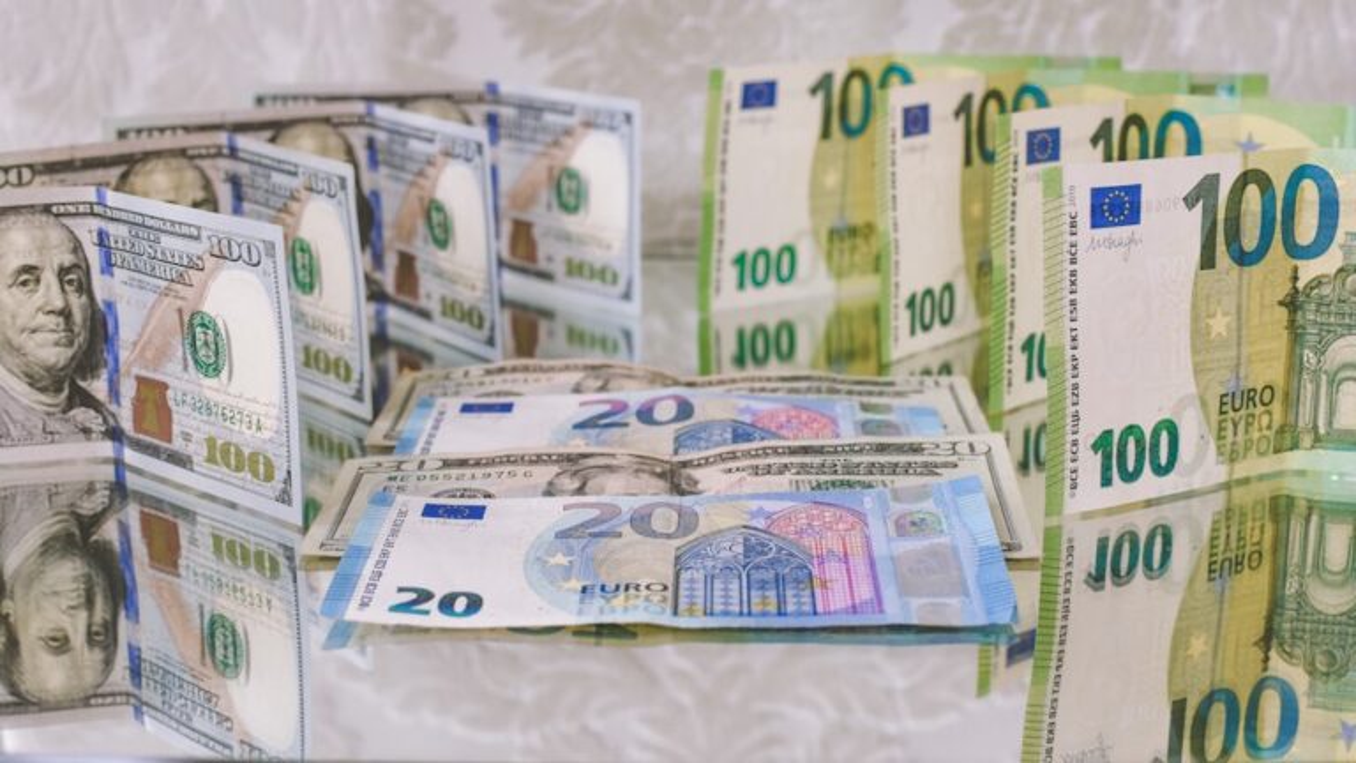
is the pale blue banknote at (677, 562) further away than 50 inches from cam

no

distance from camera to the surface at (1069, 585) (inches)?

20.5 inches

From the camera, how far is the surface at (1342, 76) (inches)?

28.5 inches

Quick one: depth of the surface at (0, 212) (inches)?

21.6 inches

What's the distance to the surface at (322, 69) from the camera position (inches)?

28.0 inches

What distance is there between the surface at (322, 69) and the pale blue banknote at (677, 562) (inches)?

9.8 inches

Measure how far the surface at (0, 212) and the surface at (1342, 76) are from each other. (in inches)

14.7 inches

